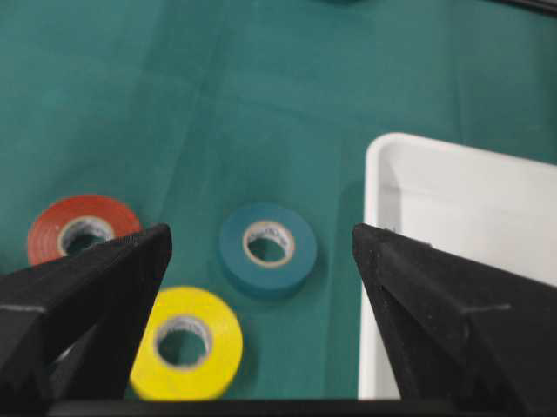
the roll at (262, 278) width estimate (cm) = 6.8
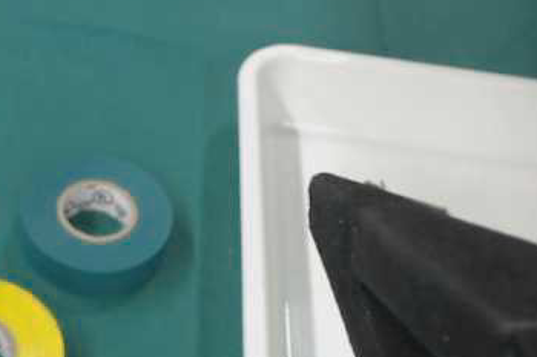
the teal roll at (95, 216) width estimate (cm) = 7.0
